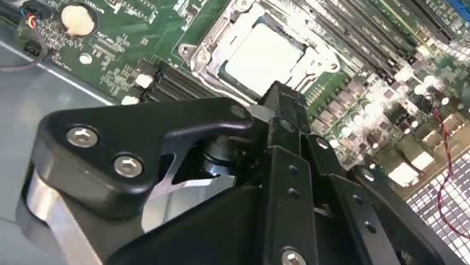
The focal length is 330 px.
Width of the square processor socket at (265, 58) greater than 2 cm?
Answer: yes
Compute the depth of the motherboard at (373, 18) in camera coordinates. Use cm.
Answer: 23
